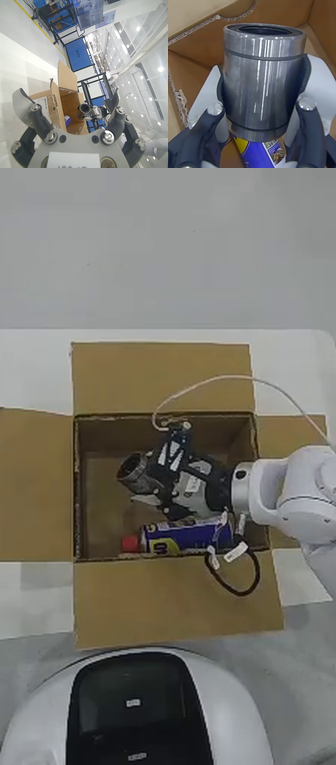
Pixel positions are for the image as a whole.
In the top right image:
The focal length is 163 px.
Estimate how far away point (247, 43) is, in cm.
7.9
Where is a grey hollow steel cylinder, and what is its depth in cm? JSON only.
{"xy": [261, 71], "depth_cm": 8.4}
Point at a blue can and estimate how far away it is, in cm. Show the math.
Pixel: (255, 152)
Edges: (241, 157), (278, 142)
Size in the image = √((278 - 241)² + (157 - 142)²) = 40 px
True size ≈ 6.0 cm
Depth = focal length × true size / size in the image = 163 × 6.0 / 40 = 24.4 cm
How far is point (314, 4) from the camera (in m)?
0.261
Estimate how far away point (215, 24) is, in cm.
20.4
